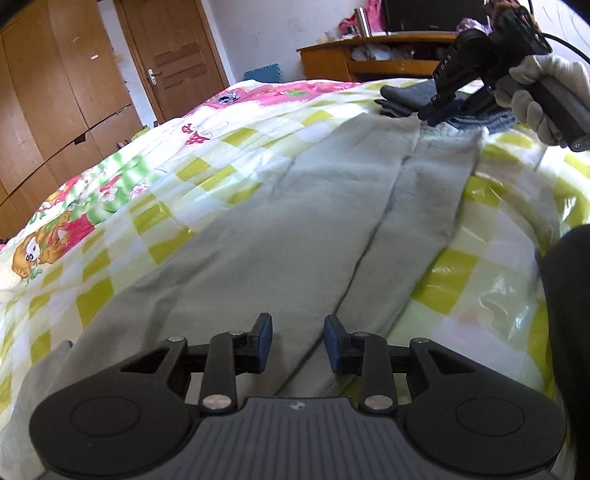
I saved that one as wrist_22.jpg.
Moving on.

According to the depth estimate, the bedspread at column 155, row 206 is 379 millimetres from the camera.
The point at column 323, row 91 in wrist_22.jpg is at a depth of 762 millimetres.
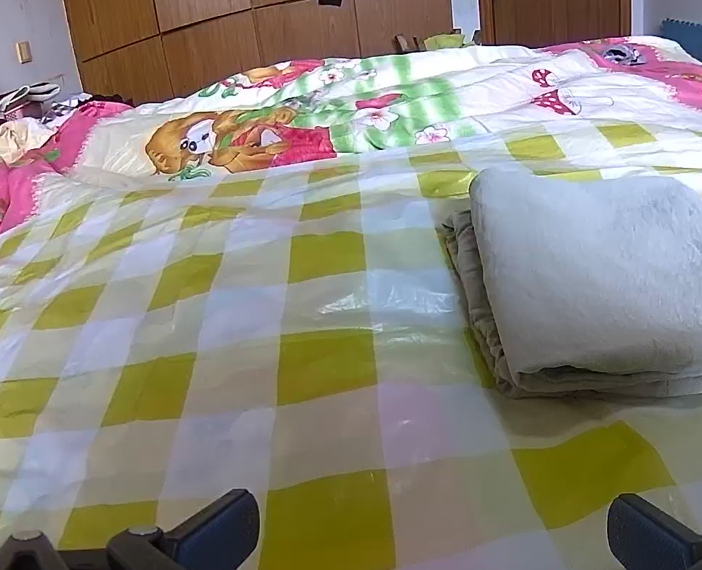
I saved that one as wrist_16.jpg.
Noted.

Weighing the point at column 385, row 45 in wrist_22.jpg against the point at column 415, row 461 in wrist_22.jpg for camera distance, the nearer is the point at column 415, row 461 in wrist_22.jpg.
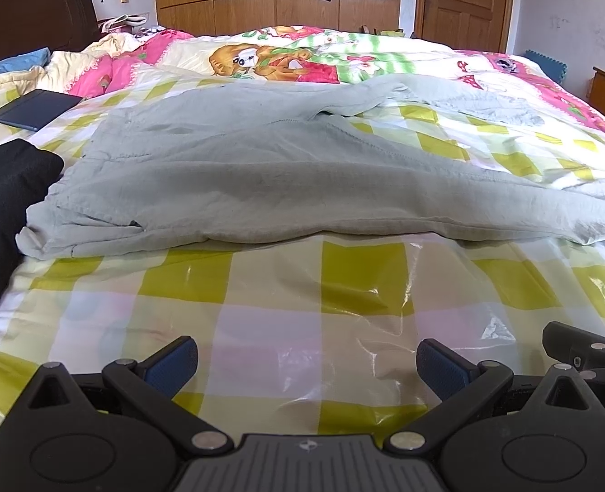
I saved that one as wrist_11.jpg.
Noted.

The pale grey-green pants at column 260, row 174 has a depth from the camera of 279 millimetres.
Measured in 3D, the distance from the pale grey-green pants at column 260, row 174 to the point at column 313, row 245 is 90 millimetres.
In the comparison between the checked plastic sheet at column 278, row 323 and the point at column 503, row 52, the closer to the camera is the checked plastic sheet at column 278, row 323.
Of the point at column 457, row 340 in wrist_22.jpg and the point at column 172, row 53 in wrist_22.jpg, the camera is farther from the point at column 172, row 53 in wrist_22.jpg.
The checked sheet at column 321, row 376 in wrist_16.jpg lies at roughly 292 millimetres from the camera.
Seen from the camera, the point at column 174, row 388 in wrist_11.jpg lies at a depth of 116 millimetres.
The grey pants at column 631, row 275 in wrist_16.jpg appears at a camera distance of 306 millimetres.
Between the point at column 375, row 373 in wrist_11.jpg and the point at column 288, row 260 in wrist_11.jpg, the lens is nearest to the point at column 375, row 373 in wrist_11.jpg.
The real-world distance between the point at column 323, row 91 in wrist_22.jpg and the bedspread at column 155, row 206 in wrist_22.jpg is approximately 662 millimetres.
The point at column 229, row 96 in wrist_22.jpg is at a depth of 1065 millimetres.
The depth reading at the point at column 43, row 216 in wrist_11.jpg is 250 millimetres.
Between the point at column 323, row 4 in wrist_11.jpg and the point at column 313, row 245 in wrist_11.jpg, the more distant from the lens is the point at column 323, row 4 in wrist_11.jpg.
